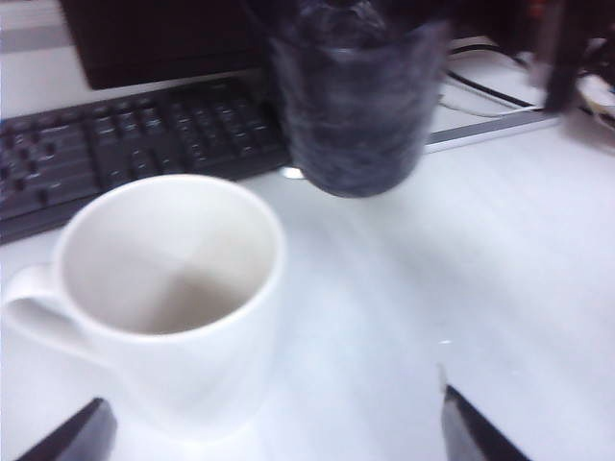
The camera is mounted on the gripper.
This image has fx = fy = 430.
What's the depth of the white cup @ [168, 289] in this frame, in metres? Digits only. 0.230
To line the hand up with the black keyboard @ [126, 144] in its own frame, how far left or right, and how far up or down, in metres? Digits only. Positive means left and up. [0.143, -0.029]
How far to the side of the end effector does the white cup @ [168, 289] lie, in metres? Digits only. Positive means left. 0.069
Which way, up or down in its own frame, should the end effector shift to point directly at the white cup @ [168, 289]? down
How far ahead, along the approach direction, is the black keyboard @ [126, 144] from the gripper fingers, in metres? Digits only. 0.271
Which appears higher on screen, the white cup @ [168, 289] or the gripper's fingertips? the white cup @ [168, 289]
